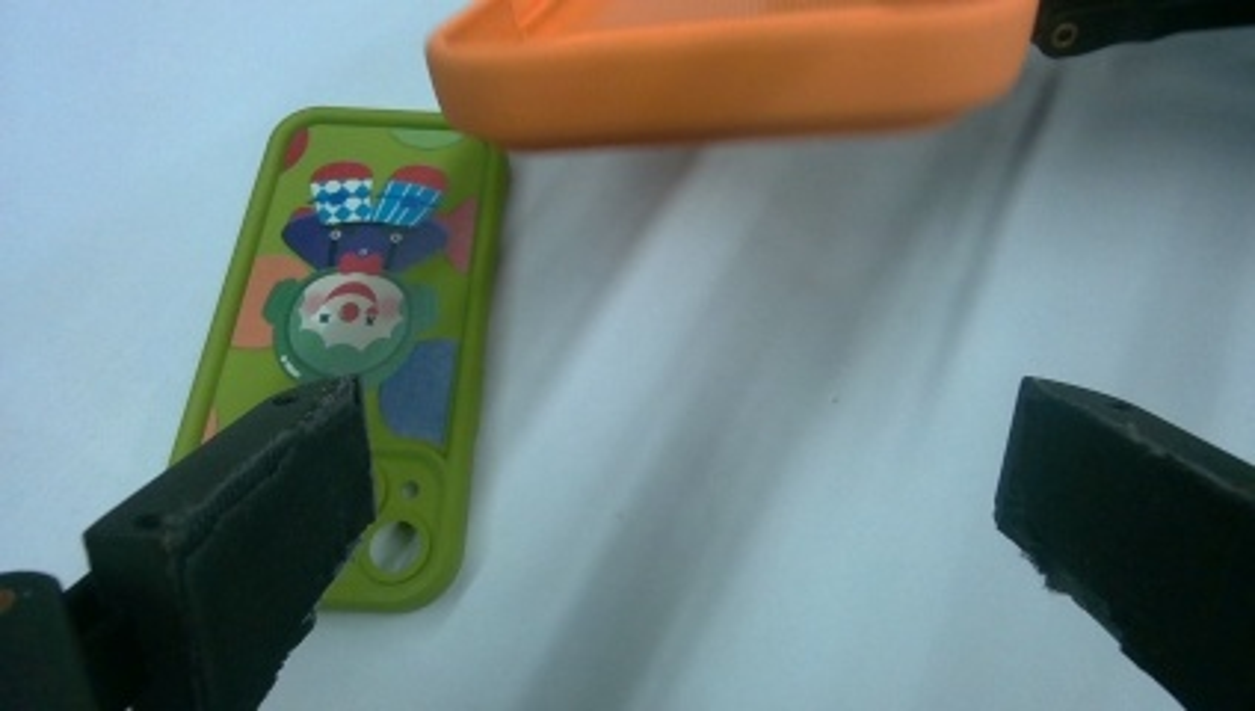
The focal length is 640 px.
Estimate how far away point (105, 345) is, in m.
0.188
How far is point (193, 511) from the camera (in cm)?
5.7
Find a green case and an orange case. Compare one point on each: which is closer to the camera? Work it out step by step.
Green case: pixel (362, 262), depth ~ 19.0 cm
Orange case: pixel (560, 72), depth ~ 13.1 cm
Depths: 13.1 < 19.0
Closer to the camera: orange case
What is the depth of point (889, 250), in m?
0.216
